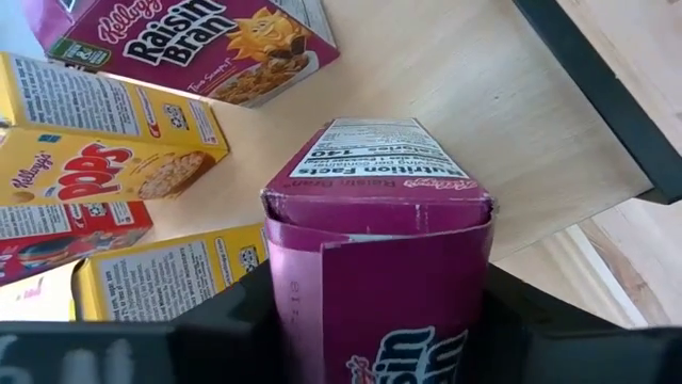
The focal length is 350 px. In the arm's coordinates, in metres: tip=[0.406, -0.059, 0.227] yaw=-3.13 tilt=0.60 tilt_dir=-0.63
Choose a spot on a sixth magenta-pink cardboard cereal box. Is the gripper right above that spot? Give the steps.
Sixth magenta-pink cardboard cereal box: pixel (379, 251)
Going straight down, the gripper lands at: (439, 230)
Offset right in the image ≈ 0.023 m (as if seen from straight overhead; perspective puts the point's pixel left of the landing spot)
Offset up in the image ≈ 0.011 m (as if seen from straight overhead; perspective puts the point's pixel below the landing spot)
Image right, in the arm's axes = (cos(yaw), sin(yaw)) = (cos(-3.13), sin(-3.13)) = (-1.000, -0.012)
Image up, in the arm's axes = (-sin(yaw), cos(yaw)) = (0.012, -1.000)
Move = offset right * image right + offset up * image up = 0.023 * (-1.000, -0.012) + 0.011 * (0.012, -1.000) = (-0.023, -0.011) m
New position = tip + move = (0.406, -0.059) + (-0.023, -0.011) = (0.383, -0.070) m
Distance to move = sqrt((-0.023)^2 + (-0.011)^2) = 0.025 m
Lined up (within 0.02 m)? 0.025 >= 0.02, so no
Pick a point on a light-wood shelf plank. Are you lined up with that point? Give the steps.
Light-wood shelf plank: pixel (468, 117)
Going straight down, the gripper lands at: (439, 230)
Offset right in the image ≈ 0.015 m
Offset up in the image ≈ 0.059 m
Image right, in the arm's axes = (cos(yaw), sin(yaw)) = (cos(-3.13), sin(-3.13)) = (-1.000, -0.012)
Image up, in the arm's axes = (-sin(yaw), cos(yaw)) = (0.012, -1.000)
Move = offset right * image right + offset up * image up = 0.015 * (-1.000, -0.012) + 0.059 * (0.012, -1.000) = (-0.014, -0.059) m
New position = tip + move = (0.406, -0.059) + (-0.014, -0.059) = (0.392, -0.118) m
Distance to move = sqrt((-0.014)^2 + (-0.059)^2) = 0.061 m
Lined up (within 0.02 m)? 0.061 >= 0.02, so no
